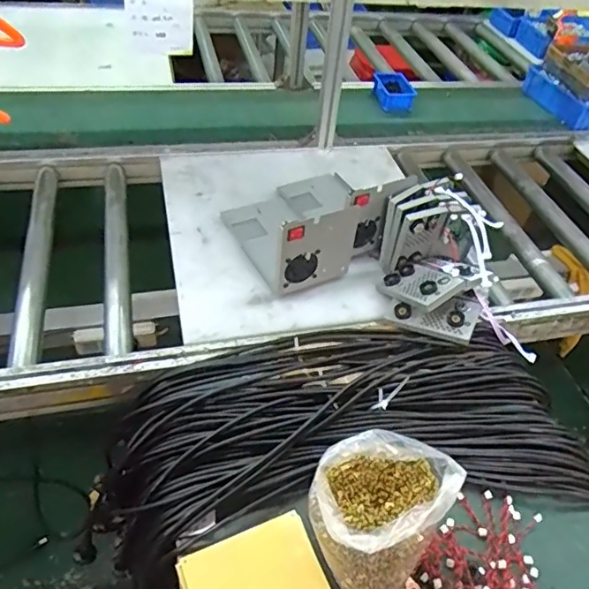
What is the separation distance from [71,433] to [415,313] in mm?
1048

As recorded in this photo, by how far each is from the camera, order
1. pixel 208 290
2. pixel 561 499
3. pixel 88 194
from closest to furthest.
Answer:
1. pixel 561 499
2. pixel 208 290
3. pixel 88 194

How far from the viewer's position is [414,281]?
3.254ft

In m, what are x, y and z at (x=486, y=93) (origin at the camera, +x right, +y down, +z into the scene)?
(0.638, -0.670, 1.768)

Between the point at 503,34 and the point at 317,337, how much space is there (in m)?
1.816

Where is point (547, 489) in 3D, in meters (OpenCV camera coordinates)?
(0.372, 0.286, 0.779)

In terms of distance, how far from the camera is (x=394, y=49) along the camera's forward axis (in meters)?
2.302

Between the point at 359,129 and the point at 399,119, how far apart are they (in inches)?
6.55

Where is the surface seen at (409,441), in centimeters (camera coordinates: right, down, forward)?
(14.2, 18.3, 66.3)

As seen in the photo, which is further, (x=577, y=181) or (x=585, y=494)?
(x=577, y=181)

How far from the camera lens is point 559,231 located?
4.220 ft

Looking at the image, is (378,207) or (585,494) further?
(378,207)

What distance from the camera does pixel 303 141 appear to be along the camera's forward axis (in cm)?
139.2

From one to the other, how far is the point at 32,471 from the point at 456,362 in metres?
1.214

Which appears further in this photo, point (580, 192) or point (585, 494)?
point (580, 192)

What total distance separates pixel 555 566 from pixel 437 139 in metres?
1.115

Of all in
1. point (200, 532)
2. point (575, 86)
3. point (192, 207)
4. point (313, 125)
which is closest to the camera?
point (200, 532)

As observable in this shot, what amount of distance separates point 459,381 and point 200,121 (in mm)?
943

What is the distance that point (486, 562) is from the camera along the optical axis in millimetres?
700

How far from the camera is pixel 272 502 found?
2.397ft

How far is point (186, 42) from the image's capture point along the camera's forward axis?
3.741 feet

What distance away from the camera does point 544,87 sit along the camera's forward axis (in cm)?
167.2

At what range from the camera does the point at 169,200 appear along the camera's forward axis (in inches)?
46.67
